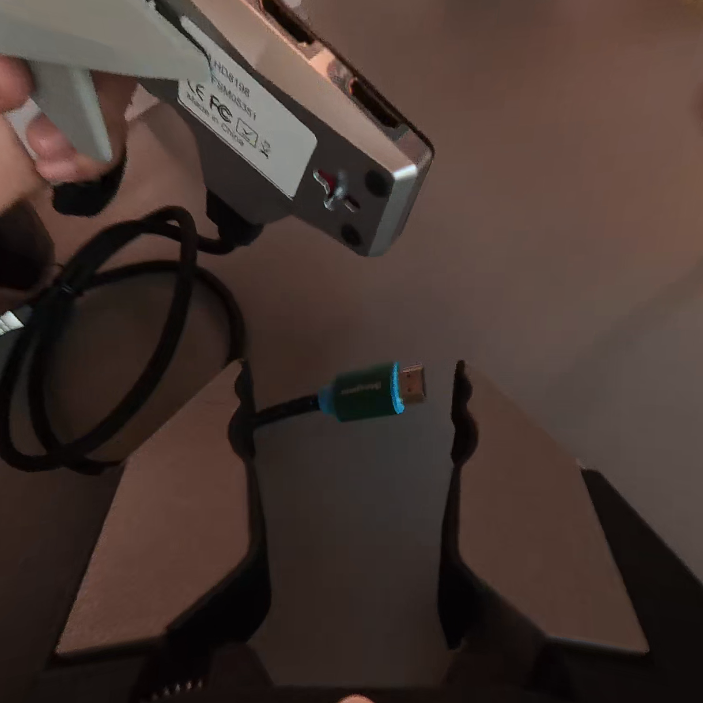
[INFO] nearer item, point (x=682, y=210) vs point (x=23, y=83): point (x=23, y=83)
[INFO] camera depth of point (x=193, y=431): 100 mm
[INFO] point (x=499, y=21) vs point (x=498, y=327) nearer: point (x=498, y=327)
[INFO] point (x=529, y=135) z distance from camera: 237 mm
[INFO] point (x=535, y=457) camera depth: 92 mm
